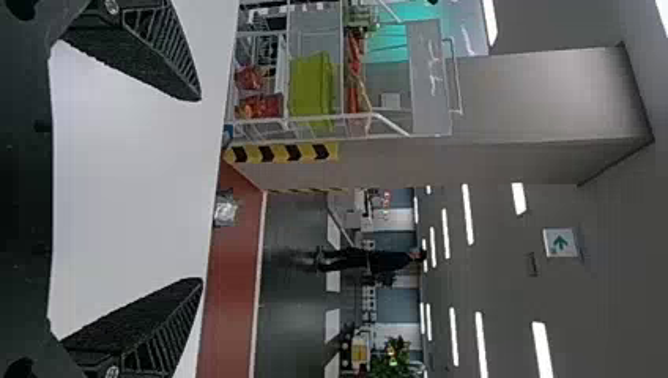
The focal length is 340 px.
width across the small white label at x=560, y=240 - 0.2 m
